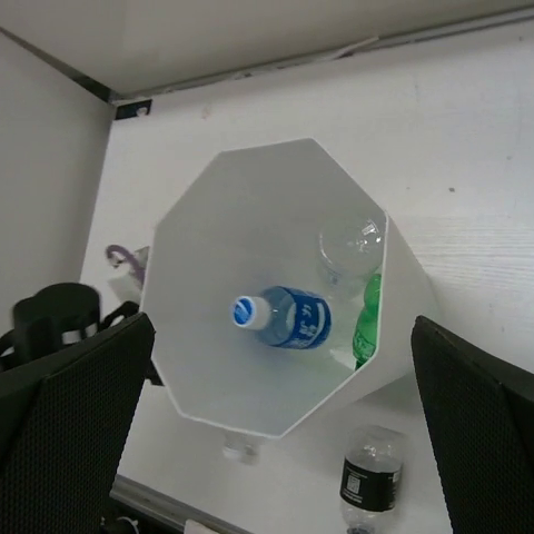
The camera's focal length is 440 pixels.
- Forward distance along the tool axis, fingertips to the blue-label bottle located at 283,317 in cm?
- 15.6 centimeters
